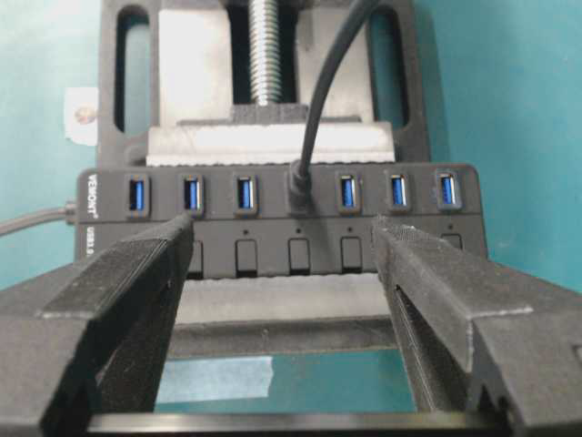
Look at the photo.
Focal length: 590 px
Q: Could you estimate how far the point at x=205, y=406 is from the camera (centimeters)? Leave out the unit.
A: 26.8
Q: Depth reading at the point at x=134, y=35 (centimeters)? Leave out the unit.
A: 30.6
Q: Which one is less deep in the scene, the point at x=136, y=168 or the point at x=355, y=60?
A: point at x=136, y=168
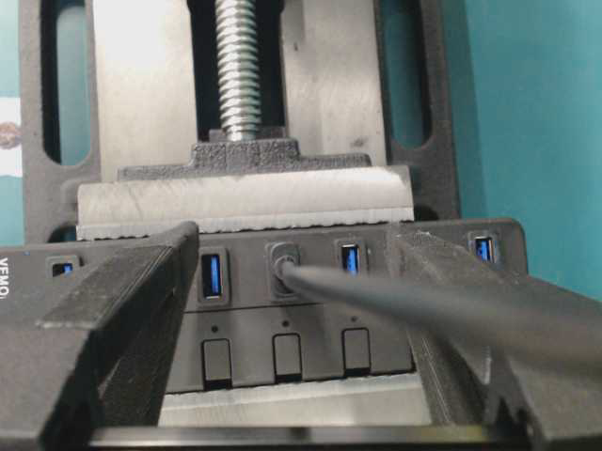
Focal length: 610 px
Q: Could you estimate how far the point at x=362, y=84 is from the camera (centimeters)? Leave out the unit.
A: 21.4
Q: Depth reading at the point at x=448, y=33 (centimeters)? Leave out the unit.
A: 24.9
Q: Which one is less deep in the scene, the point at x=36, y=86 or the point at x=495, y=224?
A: point at x=495, y=224
